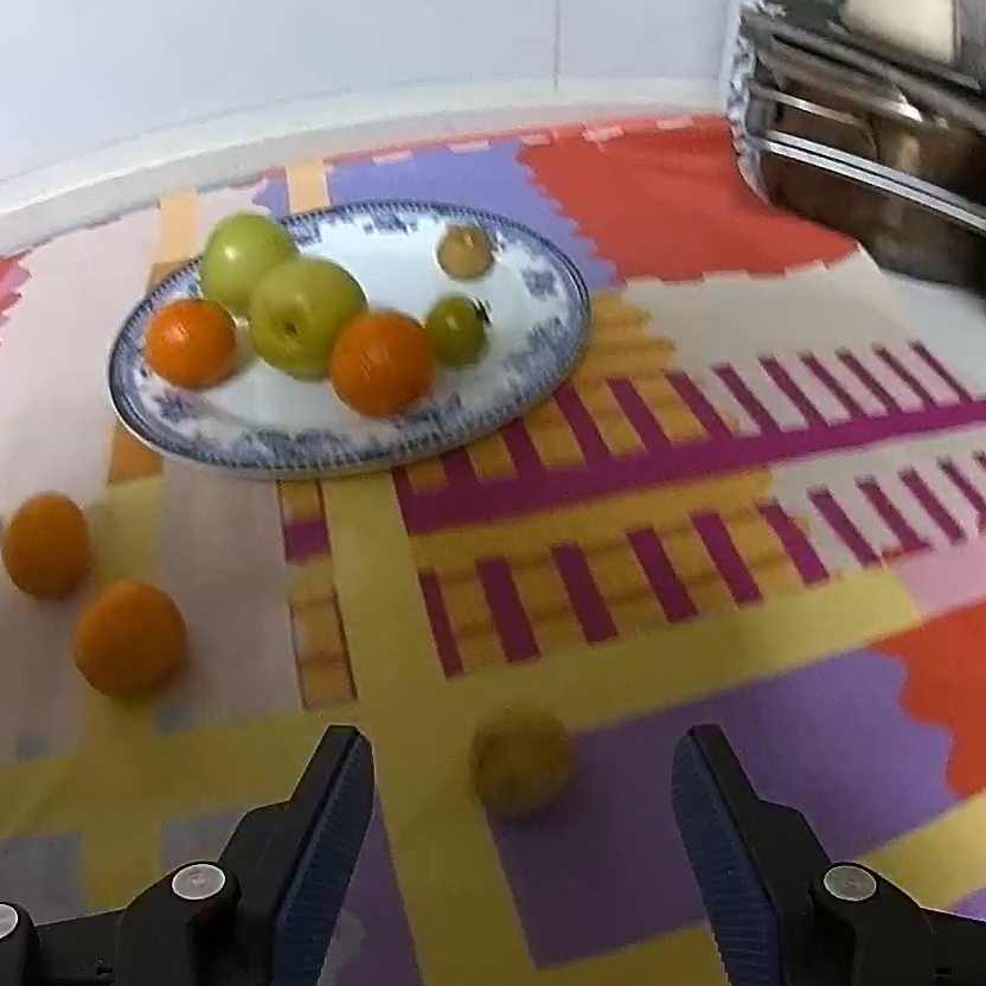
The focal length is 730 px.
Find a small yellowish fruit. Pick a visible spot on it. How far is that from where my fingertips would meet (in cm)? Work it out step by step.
Where the fingertips would meet: pixel (529, 747), depth ≈ 12.9 cm
Small yellowish fruit: pixel (520, 755), depth ≈ 16.6 cm
Ahead = object depth - fingertip depth = 16.6 - 12.9 = 3.7 cm
Right of the fingertips ≈ -0.2 cm
Down from the fingertips ≈ 1.3 cm
Straight-line distance = √(ahead² + right² + down²) = √(3.7² + (-0.2)² + 1.3²) = 3.9 cm
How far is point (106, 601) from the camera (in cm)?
18.7
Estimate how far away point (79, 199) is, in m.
0.38
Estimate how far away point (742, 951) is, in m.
0.08
